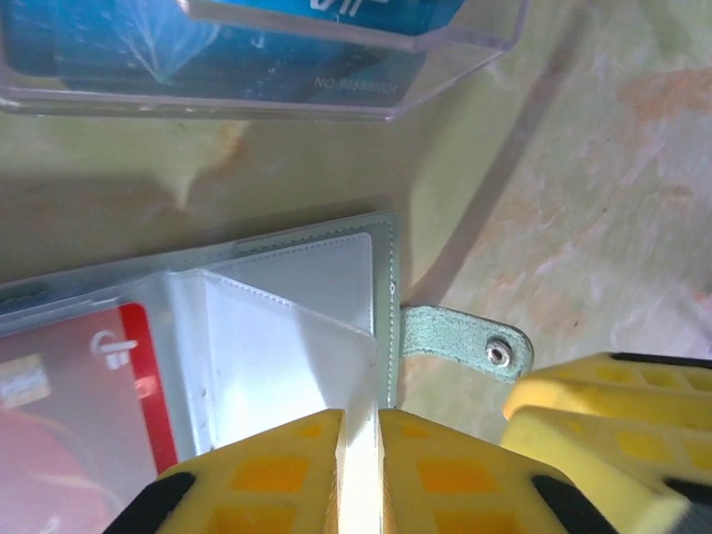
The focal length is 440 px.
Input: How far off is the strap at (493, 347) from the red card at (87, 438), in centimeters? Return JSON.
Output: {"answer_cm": 12.6}
